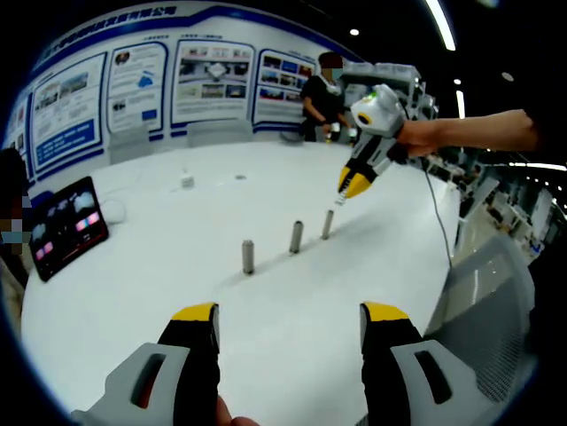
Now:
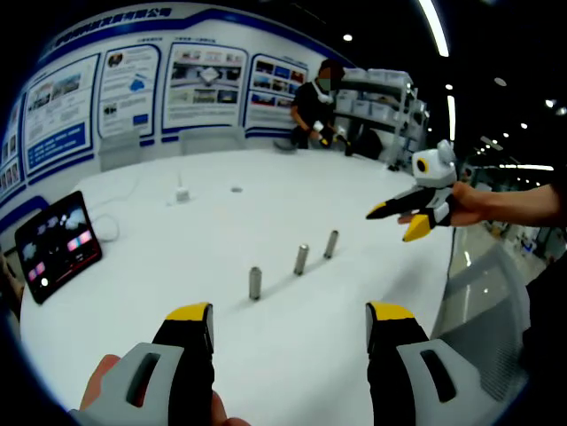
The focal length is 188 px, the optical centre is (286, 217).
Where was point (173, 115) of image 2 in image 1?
[181, 110]
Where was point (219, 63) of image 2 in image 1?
[226, 59]
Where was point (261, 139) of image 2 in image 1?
[269, 133]
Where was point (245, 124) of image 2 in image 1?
[254, 118]
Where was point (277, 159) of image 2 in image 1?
[283, 150]
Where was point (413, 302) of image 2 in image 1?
[412, 287]
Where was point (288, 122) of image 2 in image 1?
[296, 116]
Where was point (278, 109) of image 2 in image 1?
[287, 103]
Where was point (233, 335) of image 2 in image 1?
[223, 306]
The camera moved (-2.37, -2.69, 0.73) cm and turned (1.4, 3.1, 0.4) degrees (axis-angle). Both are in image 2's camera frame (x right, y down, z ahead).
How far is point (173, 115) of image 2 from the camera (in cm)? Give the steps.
In image 1: (181, 110)
Lens distortion: too large to triangulate
Estimated depth ≈ 151.6 cm
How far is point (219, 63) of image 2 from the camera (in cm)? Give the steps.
In image 1: (226, 59)
Lens distortion: too large to triangulate
Estimated depth ≈ 148.2 cm
